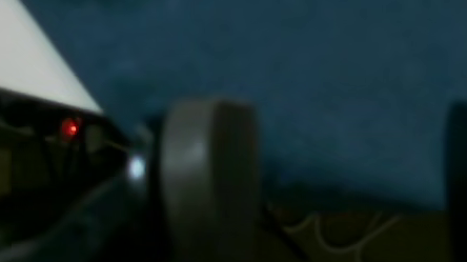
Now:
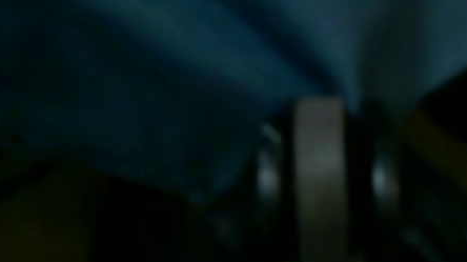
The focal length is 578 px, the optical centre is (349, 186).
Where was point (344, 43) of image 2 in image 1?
moved
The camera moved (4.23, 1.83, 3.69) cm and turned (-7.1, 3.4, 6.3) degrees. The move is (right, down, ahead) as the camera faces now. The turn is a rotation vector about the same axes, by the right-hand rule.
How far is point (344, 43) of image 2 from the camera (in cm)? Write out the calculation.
In image 1: it moved, so can't triangulate
Estimated depth: about 11.5 cm
